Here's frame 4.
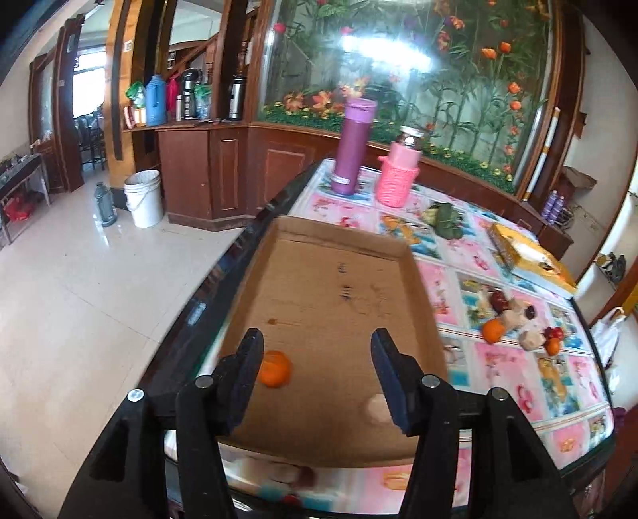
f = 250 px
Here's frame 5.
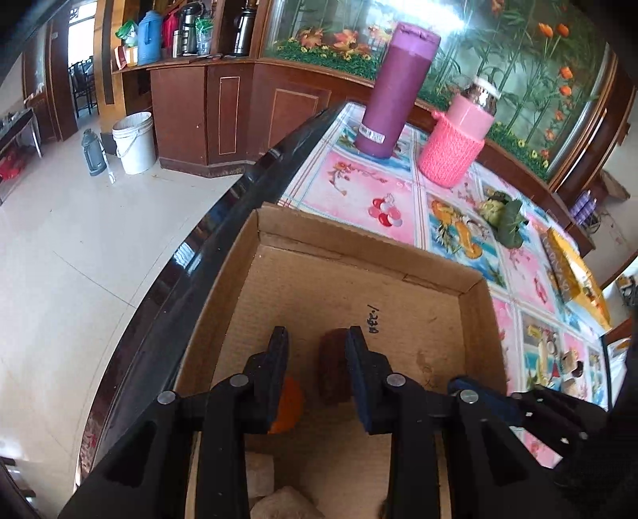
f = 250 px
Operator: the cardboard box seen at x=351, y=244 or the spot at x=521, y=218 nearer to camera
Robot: the cardboard box seen at x=351, y=244
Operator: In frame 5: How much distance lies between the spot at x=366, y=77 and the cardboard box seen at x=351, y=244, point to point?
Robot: 114.8 cm
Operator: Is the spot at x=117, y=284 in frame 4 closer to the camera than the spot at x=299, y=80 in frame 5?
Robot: nope
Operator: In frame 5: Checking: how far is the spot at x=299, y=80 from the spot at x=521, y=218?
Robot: 111.0 cm
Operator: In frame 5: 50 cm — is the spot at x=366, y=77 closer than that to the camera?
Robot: nope
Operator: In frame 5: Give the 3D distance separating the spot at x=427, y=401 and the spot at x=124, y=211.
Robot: 157.0 cm
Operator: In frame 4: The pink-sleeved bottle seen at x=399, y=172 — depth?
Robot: 48.0 cm
